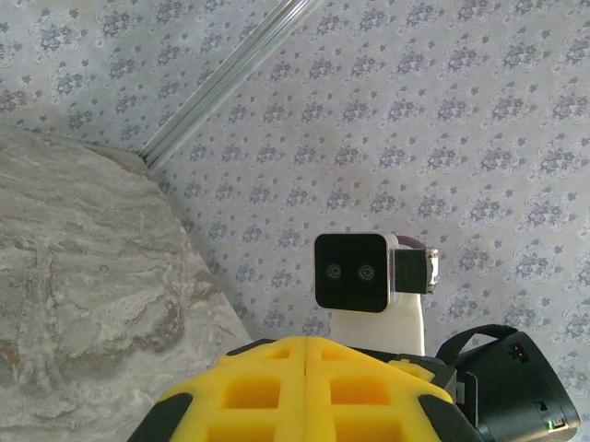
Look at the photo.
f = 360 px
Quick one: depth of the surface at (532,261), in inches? I'd say 23.3 inches.
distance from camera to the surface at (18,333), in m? Estimated at 0.395 metres.
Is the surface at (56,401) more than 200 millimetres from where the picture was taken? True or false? true
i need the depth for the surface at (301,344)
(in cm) Around 8.4 centimetres.
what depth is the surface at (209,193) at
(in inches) Approximately 32.4 inches.
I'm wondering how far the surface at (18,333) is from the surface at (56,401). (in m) Close to 0.086 metres.
